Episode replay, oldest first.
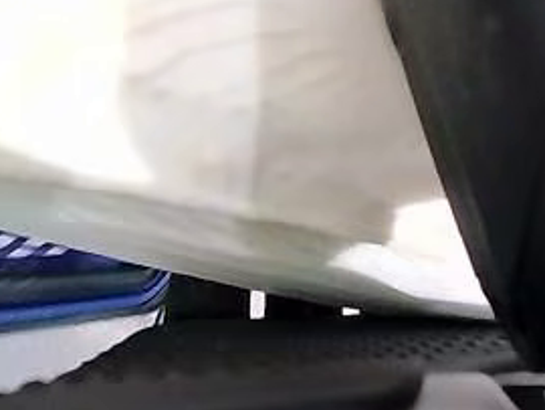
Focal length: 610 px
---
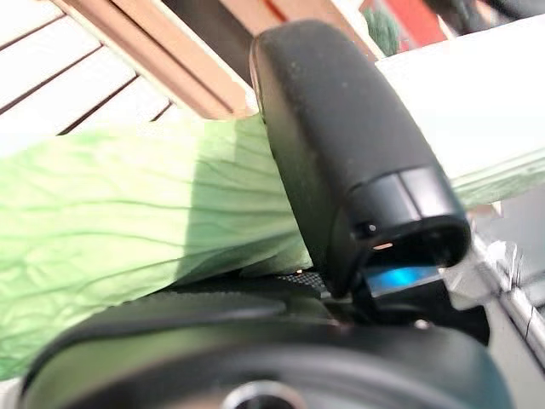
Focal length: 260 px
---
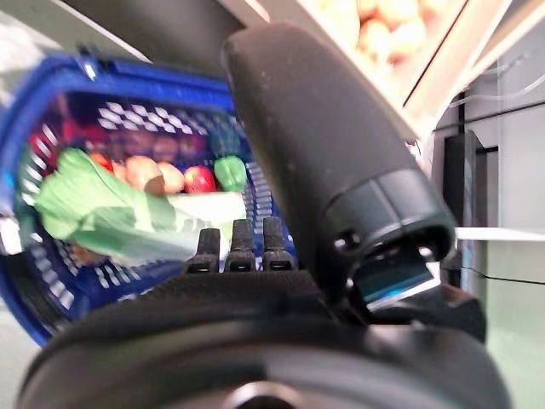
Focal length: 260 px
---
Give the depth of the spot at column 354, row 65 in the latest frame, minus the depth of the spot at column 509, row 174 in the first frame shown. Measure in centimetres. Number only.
25.9
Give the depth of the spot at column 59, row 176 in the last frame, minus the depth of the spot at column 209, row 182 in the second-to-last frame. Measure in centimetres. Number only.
20.4
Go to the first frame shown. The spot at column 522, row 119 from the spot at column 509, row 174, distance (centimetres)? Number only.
0.6
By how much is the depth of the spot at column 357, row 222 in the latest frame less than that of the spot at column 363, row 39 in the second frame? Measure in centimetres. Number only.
30.8
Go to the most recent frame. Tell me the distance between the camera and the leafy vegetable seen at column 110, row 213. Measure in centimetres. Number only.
32.4
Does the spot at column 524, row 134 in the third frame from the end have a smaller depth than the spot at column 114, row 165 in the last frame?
Yes.
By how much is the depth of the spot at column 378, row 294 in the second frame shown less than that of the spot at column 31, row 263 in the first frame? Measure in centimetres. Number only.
38.9
